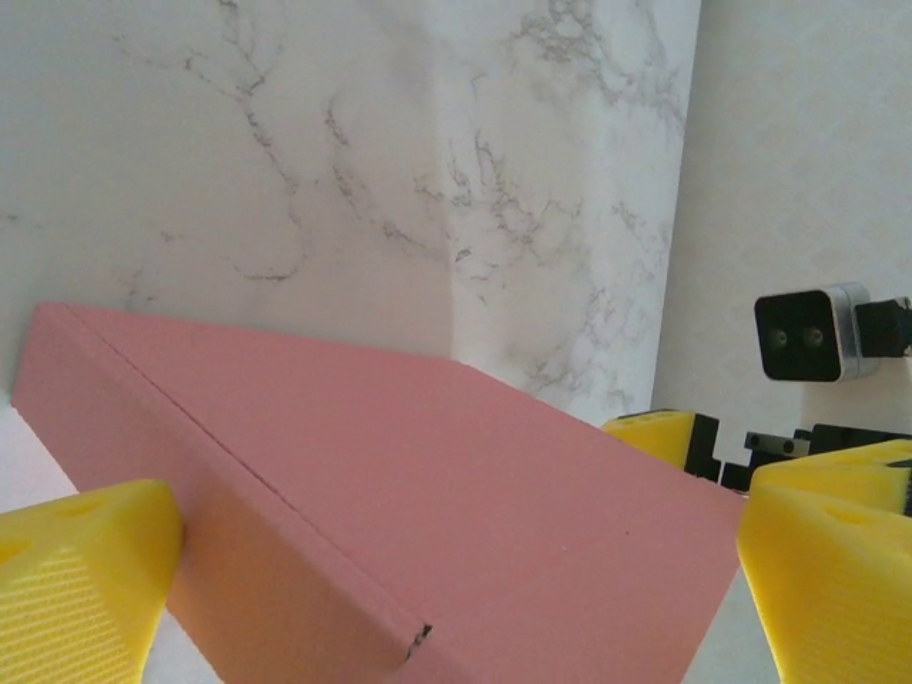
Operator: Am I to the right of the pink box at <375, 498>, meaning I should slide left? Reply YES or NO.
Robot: YES
